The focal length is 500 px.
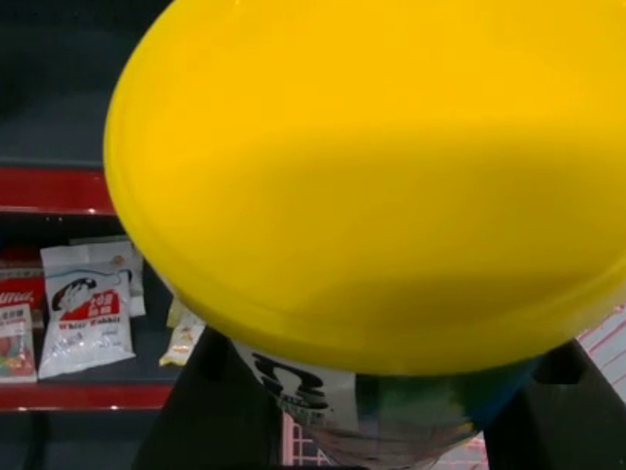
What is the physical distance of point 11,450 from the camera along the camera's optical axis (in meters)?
1.013

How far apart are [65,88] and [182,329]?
0.378m

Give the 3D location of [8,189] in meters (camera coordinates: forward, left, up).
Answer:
(0.442, 0.259, 0.038)

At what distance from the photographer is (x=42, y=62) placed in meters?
0.572

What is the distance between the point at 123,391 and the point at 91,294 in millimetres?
154

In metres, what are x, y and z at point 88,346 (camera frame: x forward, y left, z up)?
(0.744, 0.328, -0.164)

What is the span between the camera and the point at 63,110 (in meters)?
0.502

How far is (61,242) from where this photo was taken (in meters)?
0.886

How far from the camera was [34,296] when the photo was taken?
770 millimetres

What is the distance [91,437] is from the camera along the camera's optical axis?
103.1 cm

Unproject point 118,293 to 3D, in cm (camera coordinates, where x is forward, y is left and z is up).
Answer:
(78.2, 29.7, -9.1)

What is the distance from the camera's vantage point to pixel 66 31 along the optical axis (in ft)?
2.067

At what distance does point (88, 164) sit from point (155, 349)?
1.307ft

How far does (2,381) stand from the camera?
0.722 metres

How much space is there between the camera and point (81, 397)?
29.05 inches
